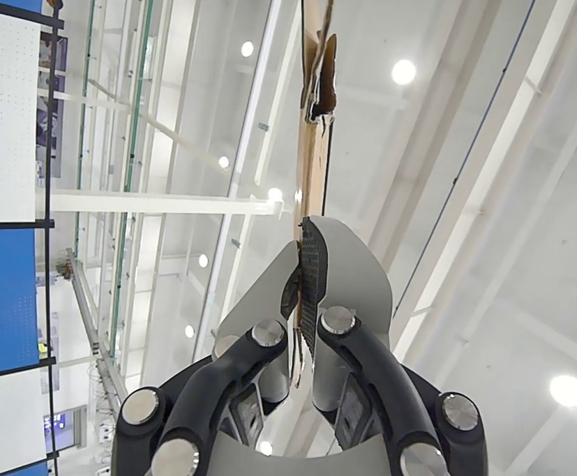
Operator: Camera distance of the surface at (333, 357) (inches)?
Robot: 3.3
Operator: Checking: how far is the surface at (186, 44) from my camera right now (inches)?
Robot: 189.2
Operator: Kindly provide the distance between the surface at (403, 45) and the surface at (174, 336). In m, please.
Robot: 6.063
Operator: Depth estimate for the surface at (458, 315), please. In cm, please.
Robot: 398.4
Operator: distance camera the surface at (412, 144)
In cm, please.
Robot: 379.7
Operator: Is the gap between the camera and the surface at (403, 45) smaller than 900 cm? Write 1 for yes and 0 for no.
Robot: 1
